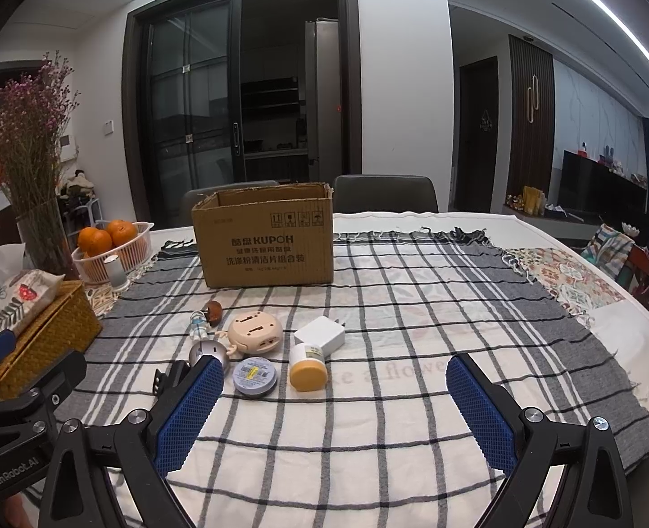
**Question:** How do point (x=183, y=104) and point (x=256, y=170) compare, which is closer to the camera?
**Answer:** point (x=183, y=104)

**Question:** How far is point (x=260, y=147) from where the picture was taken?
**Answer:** ~3.53 m

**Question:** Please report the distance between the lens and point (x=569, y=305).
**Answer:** ~0.37 m

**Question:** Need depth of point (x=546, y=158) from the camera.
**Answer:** ~2.15 m

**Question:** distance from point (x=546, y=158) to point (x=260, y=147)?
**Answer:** ~3.59 m

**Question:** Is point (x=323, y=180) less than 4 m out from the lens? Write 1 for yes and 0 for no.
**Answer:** 1

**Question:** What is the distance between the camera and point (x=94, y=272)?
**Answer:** ~0.50 m

